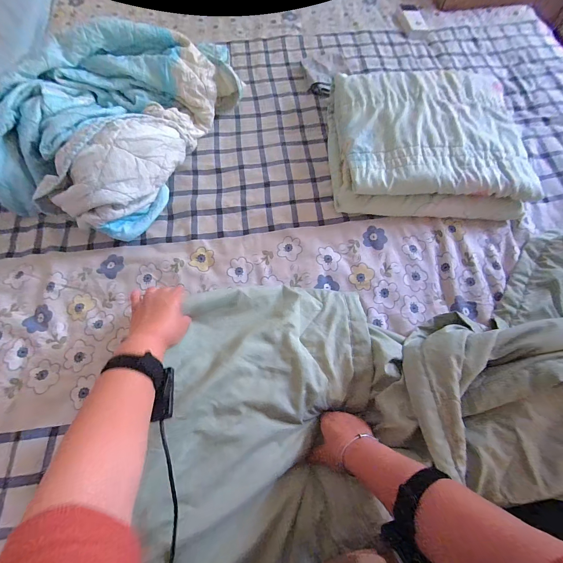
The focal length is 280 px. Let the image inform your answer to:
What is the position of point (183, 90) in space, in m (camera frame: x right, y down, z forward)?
(-0.238, -0.463, 0.691)

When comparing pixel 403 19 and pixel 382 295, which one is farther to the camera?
pixel 403 19

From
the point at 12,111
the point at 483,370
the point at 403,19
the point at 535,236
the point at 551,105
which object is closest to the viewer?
the point at 483,370

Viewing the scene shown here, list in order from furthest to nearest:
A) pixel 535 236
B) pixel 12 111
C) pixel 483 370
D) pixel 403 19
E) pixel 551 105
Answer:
pixel 403 19 > pixel 551 105 > pixel 535 236 > pixel 12 111 > pixel 483 370

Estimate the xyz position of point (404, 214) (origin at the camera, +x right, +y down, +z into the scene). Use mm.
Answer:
(285, -154, 658)

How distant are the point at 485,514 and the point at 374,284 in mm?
403

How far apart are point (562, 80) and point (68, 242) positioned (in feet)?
4.777

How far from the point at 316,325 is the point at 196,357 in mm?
218

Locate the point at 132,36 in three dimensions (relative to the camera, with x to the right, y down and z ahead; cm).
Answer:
(-33.5, -55.0, 63.8)

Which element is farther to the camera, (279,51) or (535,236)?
(279,51)

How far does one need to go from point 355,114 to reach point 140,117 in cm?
49.8

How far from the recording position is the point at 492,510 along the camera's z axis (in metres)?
0.261

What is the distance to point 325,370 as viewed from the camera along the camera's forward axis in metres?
0.494

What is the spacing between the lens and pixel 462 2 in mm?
978

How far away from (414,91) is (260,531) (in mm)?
942

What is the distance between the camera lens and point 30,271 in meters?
0.611

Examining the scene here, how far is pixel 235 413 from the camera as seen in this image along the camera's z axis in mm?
442

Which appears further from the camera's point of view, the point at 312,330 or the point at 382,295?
the point at 382,295

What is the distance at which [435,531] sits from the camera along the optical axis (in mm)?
280

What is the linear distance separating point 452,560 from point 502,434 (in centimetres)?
26.3

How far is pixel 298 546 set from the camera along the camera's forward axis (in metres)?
0.409

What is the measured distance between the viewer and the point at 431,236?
2.133 feet

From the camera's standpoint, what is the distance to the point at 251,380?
463mm
